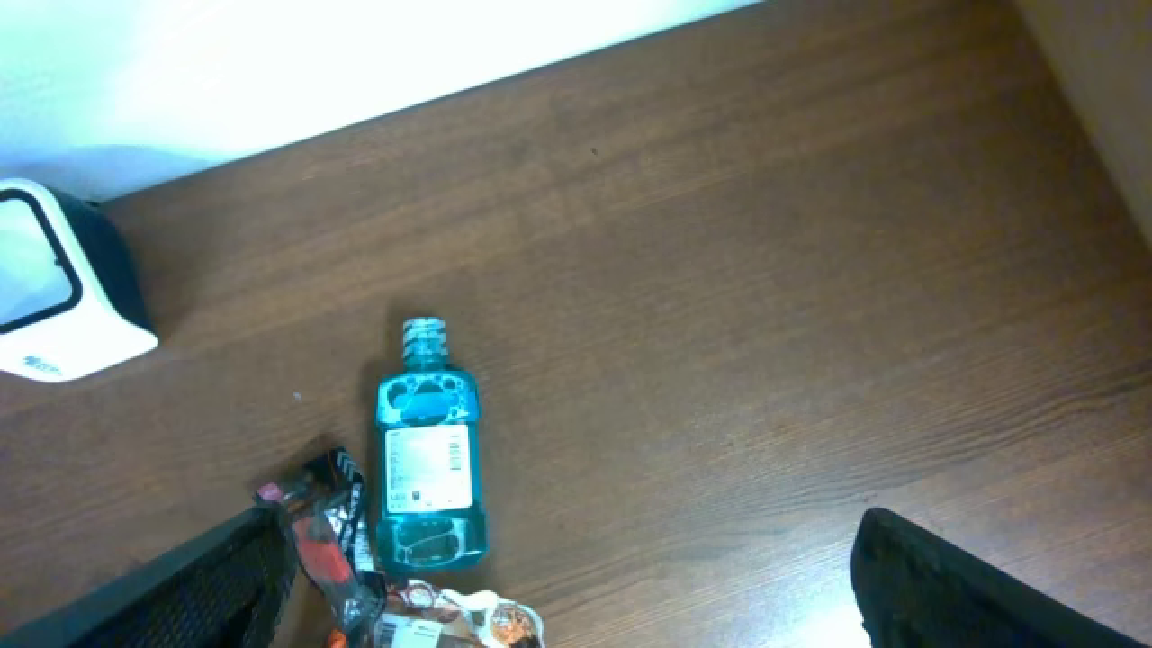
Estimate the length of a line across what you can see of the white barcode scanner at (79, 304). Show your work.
Actual size: about 13.1 cm
Opposite edges: (79, 202), (79, 377)
Size in pixels = 377 - 202 = 175 px
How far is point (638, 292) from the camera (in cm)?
46.7
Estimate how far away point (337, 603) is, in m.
0.392
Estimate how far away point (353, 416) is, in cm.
44.5
